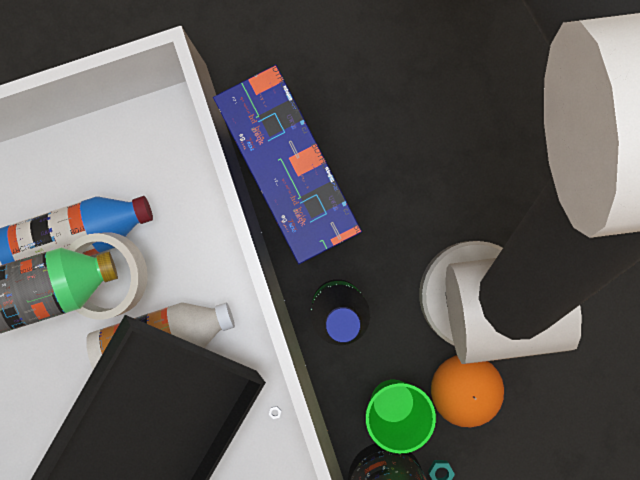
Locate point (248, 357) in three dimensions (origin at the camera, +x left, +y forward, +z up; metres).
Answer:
(0.084, 0.939, -0.138)

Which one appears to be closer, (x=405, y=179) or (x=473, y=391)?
(x=473, y=391)

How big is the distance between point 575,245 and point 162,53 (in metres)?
0.499

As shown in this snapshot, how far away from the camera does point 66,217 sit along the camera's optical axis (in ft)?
2.894

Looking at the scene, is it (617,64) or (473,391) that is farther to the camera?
(473,391)

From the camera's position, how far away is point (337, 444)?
94.2 cm

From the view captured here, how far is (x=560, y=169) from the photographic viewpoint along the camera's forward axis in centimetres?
38.2

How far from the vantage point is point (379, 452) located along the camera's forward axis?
0.899 meters

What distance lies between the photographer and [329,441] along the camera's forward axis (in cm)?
92.1

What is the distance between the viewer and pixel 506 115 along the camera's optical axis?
0.943m

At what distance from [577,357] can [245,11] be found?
565mm

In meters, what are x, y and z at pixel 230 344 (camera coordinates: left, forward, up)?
(0.105, 0.939, -0.123)

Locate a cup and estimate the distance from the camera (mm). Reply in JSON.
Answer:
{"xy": [400, 417], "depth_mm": 938}

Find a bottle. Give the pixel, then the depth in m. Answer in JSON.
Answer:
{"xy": [339, 312], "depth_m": 0.712}

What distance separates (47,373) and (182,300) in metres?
0.180

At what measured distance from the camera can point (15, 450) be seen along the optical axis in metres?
0.939

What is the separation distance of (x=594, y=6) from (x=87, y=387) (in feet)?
1.965

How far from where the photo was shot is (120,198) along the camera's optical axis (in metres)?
0.940

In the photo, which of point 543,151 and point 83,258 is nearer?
point 83,258
